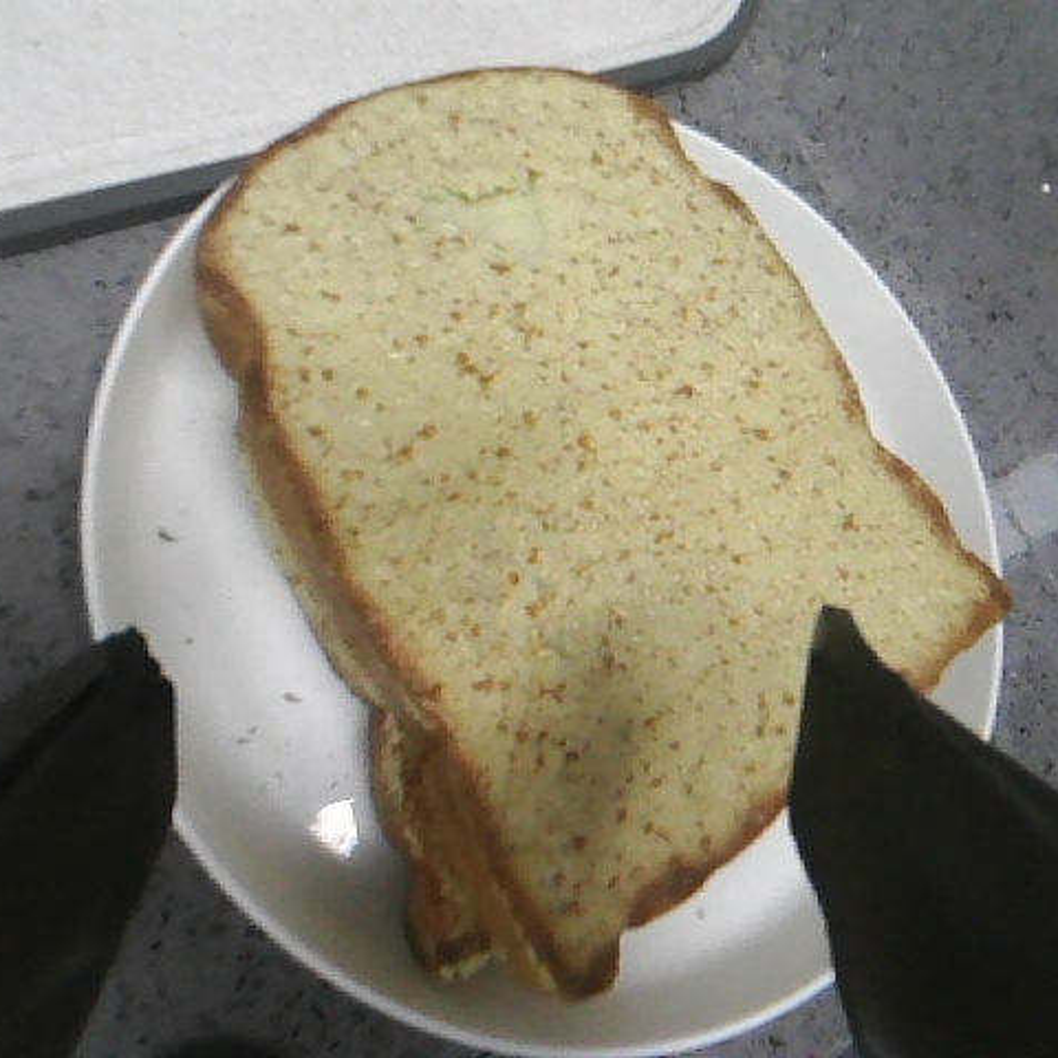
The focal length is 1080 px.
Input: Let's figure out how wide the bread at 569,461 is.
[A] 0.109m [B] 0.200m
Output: A
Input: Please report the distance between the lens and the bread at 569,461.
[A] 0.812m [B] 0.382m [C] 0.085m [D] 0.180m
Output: D
